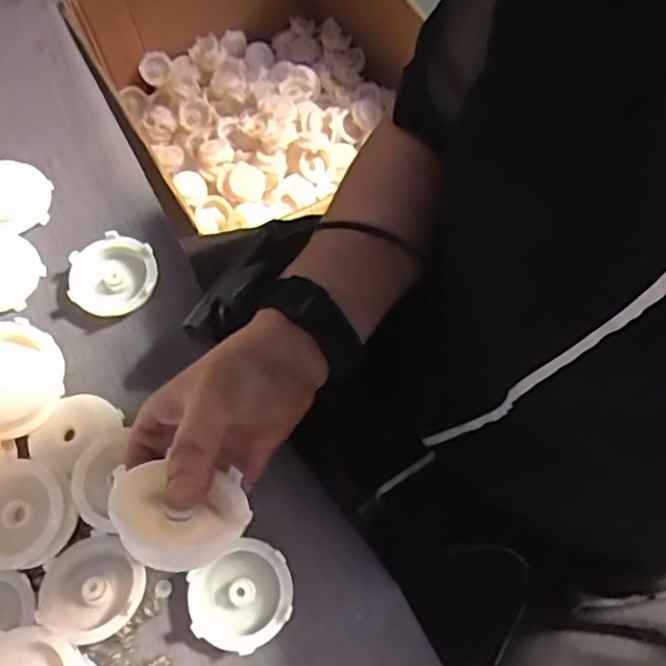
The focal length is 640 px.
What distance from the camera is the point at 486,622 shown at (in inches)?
18.26

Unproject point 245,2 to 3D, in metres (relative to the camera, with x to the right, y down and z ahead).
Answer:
(-0.148, -0.561, 1.073)

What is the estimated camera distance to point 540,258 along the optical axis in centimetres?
36.5

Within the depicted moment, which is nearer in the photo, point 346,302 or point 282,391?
point 282,391

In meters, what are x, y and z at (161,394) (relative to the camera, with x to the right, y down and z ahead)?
(-0.082, 0.030, 0.305)

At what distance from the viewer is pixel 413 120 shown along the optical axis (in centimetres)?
38.2

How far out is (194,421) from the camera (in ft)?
0.903

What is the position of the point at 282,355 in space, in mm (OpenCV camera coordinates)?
(-25, 11, 311)

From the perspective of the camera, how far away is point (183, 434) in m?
0.272

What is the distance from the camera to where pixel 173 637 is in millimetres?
346

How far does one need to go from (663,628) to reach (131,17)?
3.278ft

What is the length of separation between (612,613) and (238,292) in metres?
0.341

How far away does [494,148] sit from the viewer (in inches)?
13.35

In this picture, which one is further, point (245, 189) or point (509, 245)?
point (245, 189)

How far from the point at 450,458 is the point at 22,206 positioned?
0.337 meters

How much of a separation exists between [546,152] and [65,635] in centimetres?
35.2

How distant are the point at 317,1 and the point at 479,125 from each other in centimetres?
104.4

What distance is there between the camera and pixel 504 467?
425 mm

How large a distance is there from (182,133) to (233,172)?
0.573ft

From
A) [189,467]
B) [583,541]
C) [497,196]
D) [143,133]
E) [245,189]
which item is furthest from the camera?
[143,133]

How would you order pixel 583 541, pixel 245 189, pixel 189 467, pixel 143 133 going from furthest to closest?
pixel 143 133 > pixel 245 189 > pixel 583 541 > pixel 189 467

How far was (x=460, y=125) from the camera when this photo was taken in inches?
13.32

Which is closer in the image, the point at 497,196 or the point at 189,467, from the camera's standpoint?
the point at 189,467
